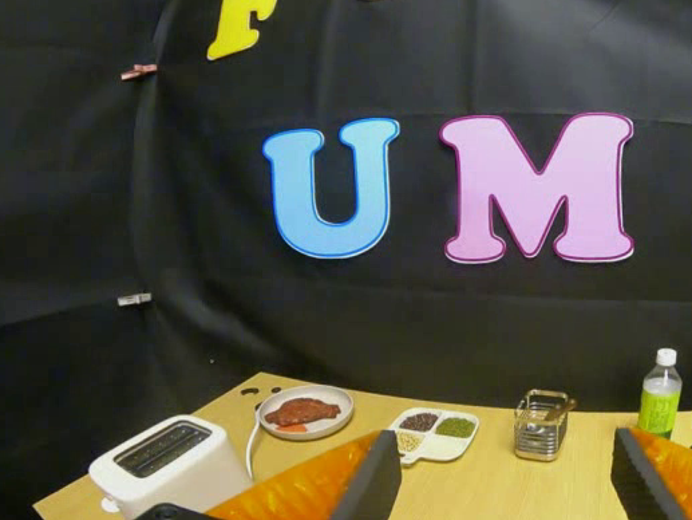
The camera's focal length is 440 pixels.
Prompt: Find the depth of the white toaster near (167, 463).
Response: The camera is 18.6 in from the white toaster near (167, 463).

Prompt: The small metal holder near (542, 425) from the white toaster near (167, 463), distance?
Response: That's roughly 21.6 in.

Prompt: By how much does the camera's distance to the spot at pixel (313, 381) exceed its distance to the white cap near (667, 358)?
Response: My estimate is 23.7 in.

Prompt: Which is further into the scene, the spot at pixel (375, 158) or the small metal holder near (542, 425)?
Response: The spot at pixel (375, 158) lies farther out.

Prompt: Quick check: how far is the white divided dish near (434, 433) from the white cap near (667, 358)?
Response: My estimate is 16.7 in.

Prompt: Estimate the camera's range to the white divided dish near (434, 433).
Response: 28.0 in or so.

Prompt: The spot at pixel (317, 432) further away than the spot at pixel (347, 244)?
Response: no

